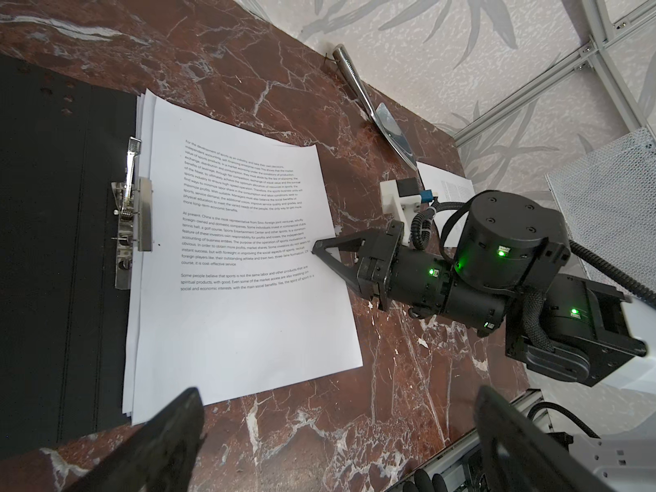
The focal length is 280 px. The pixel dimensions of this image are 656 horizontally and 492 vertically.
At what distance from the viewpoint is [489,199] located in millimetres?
221

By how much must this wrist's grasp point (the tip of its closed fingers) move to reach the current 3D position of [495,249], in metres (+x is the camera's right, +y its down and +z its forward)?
(0.123, -0.048, 0.109)

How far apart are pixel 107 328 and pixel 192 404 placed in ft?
0.69

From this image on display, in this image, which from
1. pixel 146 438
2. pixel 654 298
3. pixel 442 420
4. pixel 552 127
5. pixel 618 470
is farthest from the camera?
pixel 552 127

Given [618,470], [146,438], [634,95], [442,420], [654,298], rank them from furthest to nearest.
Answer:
[634,95] > [442,420] > [618,470] > [654,298] > [146,438]

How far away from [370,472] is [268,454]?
0.476ft

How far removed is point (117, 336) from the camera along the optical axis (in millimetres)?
245

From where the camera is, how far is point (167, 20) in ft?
1.24

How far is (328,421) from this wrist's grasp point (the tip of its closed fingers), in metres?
0.28

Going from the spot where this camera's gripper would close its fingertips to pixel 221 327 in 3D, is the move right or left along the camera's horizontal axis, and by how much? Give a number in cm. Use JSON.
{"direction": "left", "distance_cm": 11.3}

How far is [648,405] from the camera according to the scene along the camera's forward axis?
54.8 centimetres

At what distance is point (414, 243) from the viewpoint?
298mm

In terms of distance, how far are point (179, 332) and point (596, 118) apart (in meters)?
0.96

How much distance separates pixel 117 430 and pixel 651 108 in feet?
3.42

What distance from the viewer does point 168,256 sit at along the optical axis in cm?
28.5

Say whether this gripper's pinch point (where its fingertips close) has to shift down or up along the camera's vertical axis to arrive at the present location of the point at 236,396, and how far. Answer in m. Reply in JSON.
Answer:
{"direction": "down", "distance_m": 0.092}

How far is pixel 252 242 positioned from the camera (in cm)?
34.5

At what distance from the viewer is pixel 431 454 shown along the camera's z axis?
41.4cm

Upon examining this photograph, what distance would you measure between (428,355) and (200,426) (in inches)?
18.08

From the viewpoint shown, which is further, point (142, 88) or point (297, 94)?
point (297, 94)

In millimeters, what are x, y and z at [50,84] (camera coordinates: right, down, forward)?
(-264, -144, 273)

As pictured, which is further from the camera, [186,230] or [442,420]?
[442,420]

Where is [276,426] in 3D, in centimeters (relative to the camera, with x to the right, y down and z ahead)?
(-5.4, 18.1, 29.9)

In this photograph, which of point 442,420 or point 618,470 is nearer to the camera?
point 618,470

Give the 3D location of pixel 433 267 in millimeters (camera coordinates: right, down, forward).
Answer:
(105, 20, 270)

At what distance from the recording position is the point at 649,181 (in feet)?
1.83

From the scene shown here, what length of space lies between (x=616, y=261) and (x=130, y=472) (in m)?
0.88
